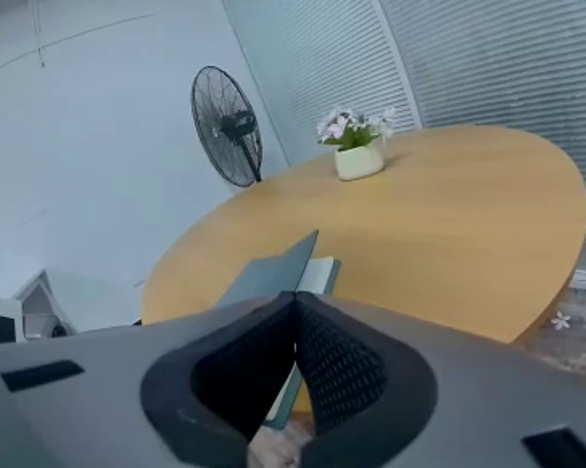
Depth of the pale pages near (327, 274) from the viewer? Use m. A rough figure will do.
0.32m
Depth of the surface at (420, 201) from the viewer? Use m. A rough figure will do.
0.38m
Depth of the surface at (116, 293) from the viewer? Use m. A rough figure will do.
1.53m
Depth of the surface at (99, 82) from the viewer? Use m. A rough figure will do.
1.16m
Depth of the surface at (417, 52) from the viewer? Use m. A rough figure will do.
0.67m
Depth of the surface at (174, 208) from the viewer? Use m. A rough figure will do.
1.62m
